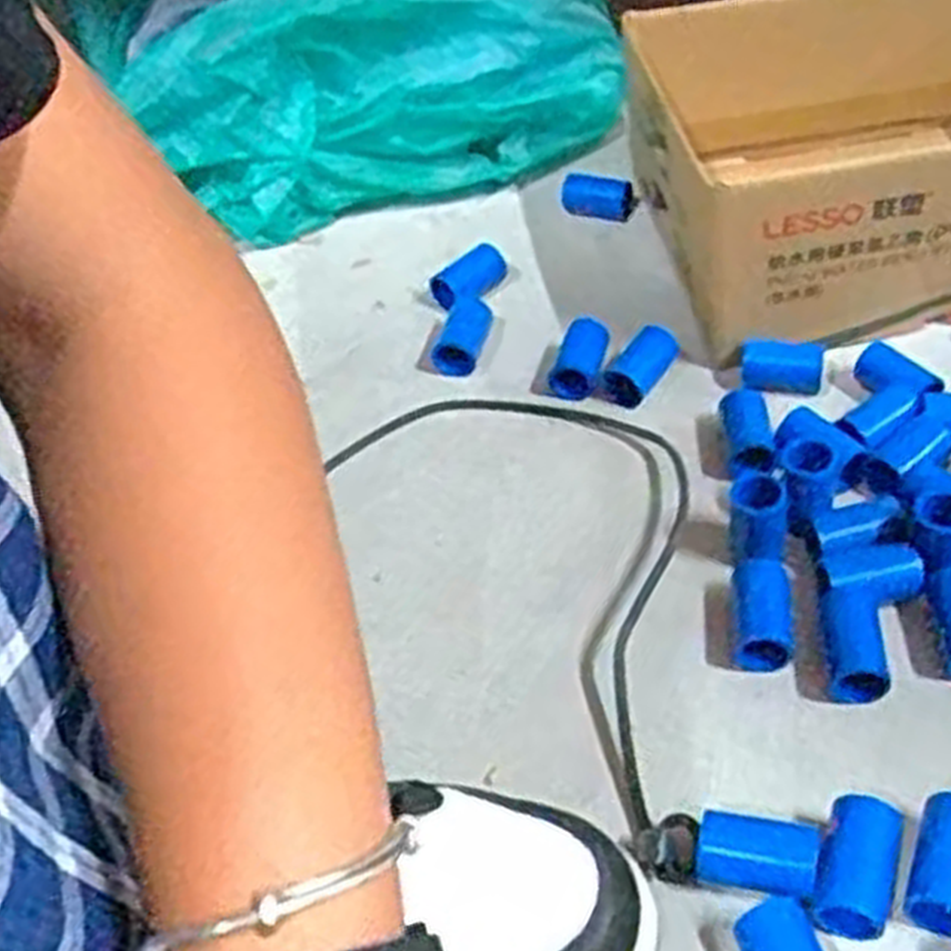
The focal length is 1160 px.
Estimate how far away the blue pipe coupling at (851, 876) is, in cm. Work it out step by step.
Endpoints: (873, 796), (846, 938)
Physical size ≈ 5.4 cm
Size in the image = √((873 - 846)² + (938 - 796)²) = 145 px
Distance = focal length · physical size / size in the image = 1160 · 5.4 / 145 = 43.2 cm
